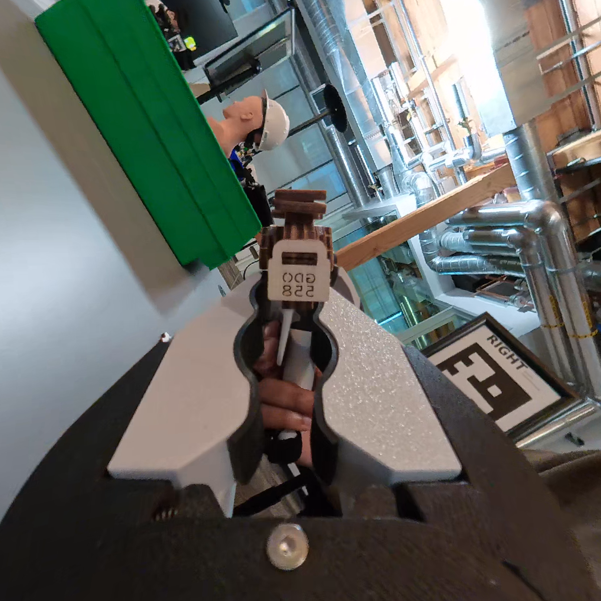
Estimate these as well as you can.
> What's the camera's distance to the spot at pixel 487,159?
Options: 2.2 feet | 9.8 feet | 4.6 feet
9.8 feet
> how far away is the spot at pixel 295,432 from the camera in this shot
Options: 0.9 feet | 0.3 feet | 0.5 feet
0.9 feet
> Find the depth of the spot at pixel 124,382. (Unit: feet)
0.3 feet.
